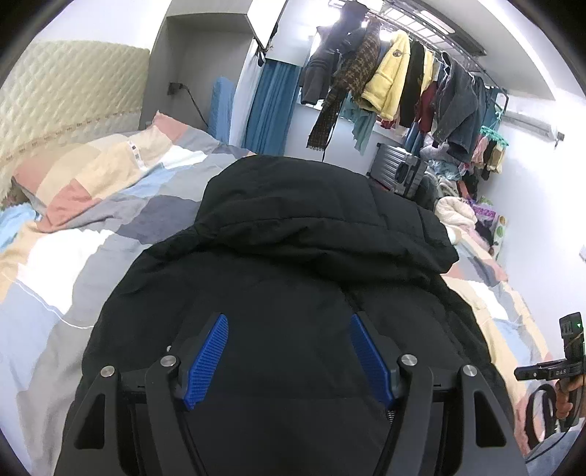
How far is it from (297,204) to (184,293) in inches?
7.01

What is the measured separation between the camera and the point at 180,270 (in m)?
0.257

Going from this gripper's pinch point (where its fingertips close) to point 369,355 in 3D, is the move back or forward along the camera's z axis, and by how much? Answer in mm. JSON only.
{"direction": "back", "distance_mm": 46}

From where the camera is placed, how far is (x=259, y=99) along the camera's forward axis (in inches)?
67.69

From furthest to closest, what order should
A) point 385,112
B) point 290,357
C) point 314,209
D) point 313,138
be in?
point 313,138 > point 385,112 > point 314,209 > point 290,357

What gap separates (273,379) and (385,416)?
0.111 metres

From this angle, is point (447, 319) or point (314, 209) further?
point (447, 319)

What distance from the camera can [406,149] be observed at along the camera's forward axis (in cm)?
199.7

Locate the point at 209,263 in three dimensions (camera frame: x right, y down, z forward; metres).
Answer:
(-0.105, 0.009, 0.282)

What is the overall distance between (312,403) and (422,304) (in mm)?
267

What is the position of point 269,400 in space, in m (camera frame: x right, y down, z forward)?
(-0.016, 0.114, 0.151)

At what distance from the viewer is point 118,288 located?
18.4cm

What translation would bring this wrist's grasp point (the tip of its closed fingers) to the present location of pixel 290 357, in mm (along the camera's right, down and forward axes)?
(1, 59, 64)

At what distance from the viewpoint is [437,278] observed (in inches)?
14.05

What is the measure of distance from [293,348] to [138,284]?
0.177 m

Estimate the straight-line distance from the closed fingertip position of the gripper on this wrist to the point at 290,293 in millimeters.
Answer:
145

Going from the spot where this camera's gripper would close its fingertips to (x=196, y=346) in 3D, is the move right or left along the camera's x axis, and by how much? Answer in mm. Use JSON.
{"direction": "left", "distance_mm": 39}

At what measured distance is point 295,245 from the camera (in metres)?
0.295

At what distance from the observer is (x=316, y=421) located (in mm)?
141

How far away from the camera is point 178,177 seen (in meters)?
0.549

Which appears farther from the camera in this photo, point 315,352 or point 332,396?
point 315,352

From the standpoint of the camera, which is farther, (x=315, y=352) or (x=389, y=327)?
(x=389, y=327)

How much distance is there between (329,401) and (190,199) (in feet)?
1.580

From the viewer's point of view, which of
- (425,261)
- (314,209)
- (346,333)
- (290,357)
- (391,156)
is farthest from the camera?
(391,156)

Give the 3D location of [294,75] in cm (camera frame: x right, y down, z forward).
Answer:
(4.5, -167.7, 160.1)

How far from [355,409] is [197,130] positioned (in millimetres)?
1064

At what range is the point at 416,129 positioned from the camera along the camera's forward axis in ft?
6.061
